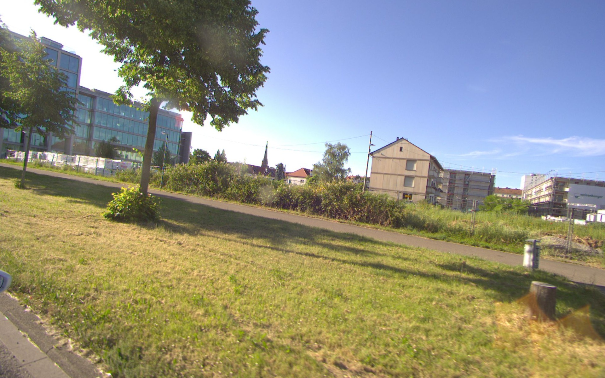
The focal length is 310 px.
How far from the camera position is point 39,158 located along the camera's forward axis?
4556 cm

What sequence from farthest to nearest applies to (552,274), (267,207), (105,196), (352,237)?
(267,207) → (105,196) → (352,237) → (552,274)

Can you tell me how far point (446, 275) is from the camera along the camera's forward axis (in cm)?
695

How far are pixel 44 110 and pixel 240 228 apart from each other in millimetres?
10858

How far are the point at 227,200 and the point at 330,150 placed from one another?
42789mm

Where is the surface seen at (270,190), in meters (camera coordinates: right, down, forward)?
(-2.19, -0.44, 20.60)

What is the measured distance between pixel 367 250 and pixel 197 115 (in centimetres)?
694

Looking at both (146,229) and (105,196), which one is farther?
(105,196)

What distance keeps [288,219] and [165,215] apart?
565 cm

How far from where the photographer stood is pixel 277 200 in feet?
63.5

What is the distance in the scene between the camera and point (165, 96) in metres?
7.16

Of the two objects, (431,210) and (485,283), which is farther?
(431,210)

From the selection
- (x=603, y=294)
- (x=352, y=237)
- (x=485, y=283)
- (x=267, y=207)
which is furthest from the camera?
(x=267, y=207)

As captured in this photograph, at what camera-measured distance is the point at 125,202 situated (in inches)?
364

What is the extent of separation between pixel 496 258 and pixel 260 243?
8.03 meters

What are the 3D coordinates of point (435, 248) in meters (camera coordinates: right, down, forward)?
(4.81, 1.79, 11.35)

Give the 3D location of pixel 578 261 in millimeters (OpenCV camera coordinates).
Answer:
(10827, 2430, 12282)

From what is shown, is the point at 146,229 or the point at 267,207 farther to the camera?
the point at 267,207

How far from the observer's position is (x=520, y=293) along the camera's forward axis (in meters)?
5.97

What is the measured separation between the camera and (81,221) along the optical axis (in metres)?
8.31

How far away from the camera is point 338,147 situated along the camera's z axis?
62.6 m

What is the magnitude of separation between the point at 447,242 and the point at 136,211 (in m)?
11.9

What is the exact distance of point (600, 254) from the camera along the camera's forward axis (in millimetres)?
12435
